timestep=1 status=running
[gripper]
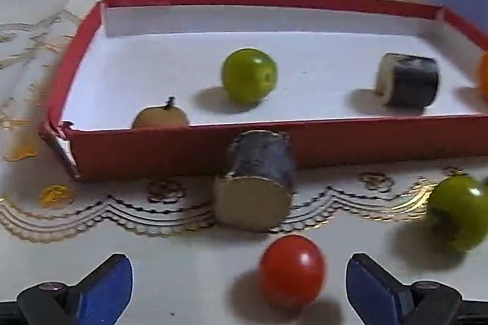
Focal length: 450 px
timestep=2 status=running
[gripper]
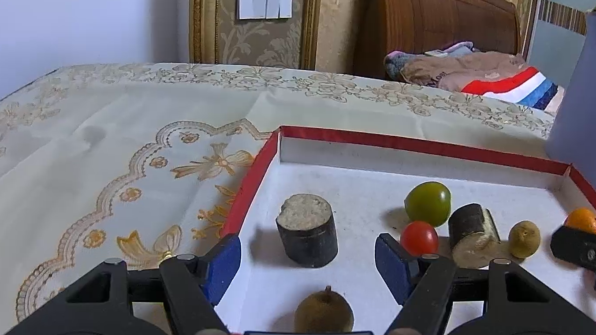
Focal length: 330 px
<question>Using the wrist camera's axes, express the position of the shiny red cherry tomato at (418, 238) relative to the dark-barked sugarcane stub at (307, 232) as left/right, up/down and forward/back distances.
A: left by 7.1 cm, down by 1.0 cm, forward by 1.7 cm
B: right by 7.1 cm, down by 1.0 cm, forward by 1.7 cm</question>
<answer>B</answer>
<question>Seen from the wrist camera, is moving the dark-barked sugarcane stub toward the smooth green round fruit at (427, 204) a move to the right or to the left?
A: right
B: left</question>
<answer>A</answer>
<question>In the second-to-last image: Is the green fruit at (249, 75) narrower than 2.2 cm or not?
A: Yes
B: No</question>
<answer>B</answer>
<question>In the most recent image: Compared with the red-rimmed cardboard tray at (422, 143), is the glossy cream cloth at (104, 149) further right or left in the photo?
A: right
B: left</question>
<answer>B</answer>
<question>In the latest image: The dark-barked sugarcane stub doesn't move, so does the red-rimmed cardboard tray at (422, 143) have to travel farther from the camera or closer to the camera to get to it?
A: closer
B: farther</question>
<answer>A</answer>
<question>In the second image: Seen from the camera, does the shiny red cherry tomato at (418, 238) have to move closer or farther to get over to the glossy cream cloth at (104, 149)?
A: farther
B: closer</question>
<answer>A</answer>
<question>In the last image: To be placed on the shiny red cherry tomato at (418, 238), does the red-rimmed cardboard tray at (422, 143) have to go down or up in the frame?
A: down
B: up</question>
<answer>A</answer>
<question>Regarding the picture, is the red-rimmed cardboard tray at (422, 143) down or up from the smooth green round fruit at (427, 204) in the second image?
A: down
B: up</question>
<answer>B</answer>
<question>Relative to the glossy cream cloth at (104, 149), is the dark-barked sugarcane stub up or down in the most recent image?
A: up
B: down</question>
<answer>B</answer>
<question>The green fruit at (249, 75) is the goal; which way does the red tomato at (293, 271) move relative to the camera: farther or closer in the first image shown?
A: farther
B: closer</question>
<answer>A</answer>
